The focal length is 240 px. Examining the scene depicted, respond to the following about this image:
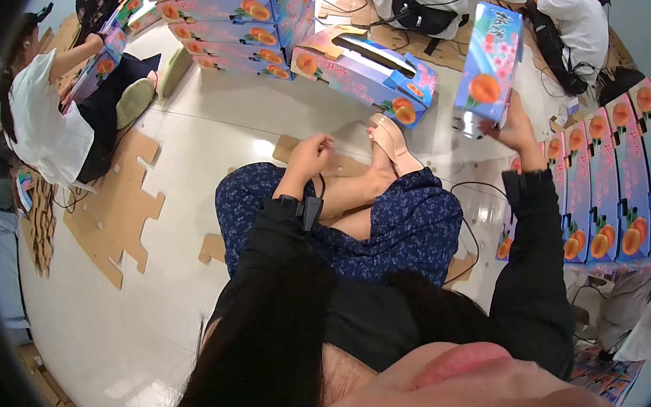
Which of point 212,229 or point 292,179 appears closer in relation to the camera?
point 292,179

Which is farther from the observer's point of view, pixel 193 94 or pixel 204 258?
pixel 193 94

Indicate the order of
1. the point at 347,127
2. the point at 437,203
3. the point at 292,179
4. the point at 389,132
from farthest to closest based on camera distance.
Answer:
the point at 347,127
the point at 389,132
the point at 437,203
the point at 292,179

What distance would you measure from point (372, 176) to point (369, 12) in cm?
73.6

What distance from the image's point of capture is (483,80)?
1.014 feet

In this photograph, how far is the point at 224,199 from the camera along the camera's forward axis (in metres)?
0.47

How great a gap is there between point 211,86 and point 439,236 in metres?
0.87

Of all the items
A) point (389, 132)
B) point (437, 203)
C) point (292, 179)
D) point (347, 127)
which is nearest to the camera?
point (292, 179)

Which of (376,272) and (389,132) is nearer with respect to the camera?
(376,272)

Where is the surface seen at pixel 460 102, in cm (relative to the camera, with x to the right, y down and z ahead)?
(22.8, -17.2, 34.0)

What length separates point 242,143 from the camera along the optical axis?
0.72 meters

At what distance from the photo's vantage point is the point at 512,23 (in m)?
0.24

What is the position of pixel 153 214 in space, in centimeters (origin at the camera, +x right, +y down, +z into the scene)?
(-59.2, 4.9, 67.6)

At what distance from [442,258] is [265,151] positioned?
0.58m

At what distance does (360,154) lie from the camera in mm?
706

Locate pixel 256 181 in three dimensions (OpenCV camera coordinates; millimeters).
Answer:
(-142, -44, 485)

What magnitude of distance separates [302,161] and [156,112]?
710mm

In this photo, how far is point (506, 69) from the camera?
0.28 meters

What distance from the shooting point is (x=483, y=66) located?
30.3cm

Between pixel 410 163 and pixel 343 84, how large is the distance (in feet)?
0.95

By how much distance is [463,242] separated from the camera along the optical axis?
0.68 m

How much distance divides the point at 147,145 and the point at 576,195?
4.467ft

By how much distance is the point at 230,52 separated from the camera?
607 millimetres
